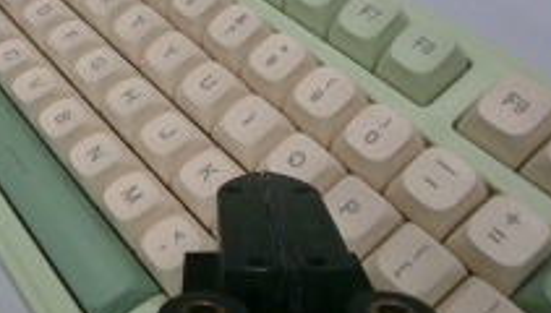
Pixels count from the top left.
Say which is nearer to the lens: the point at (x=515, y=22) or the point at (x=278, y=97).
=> the point at (x=278, y=97)
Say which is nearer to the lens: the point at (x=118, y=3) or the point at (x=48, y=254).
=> the point at (x=48, y=254)
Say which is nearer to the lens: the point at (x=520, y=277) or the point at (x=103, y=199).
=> the point at (x=520, y=277)
